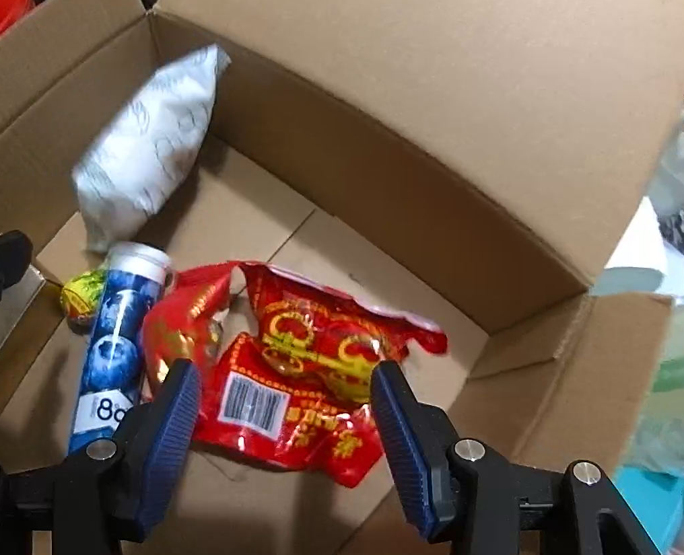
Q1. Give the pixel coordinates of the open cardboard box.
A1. (x=429, y=83)

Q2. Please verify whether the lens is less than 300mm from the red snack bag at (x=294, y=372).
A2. Yes

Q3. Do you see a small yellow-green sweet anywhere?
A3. Yes

